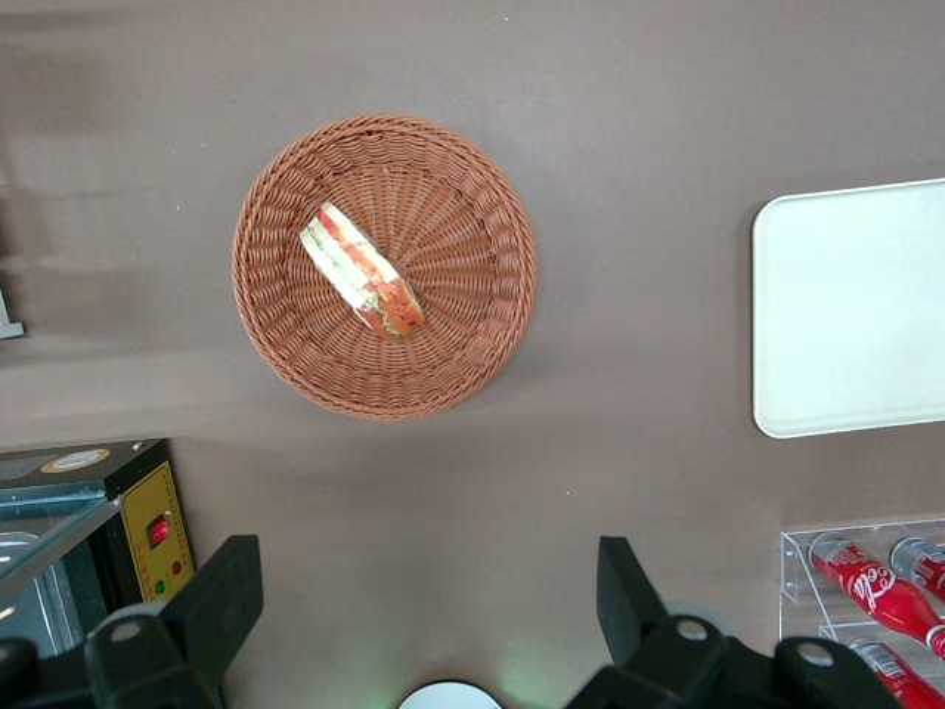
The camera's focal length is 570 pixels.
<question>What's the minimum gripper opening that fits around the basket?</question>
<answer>Around 29.4 cm across.</answer>
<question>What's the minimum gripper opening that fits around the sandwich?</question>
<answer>Around 4.9 cm across.</answer>
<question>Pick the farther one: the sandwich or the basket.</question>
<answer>Farther: the basket</answer>
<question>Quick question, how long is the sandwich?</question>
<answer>Looks like 14.4 cm.</answer>
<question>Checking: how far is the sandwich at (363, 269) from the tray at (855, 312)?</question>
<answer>My estimate is 52.8 cm.</answer>
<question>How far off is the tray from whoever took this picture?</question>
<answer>Somewhere near 62.2 cm.</answer>
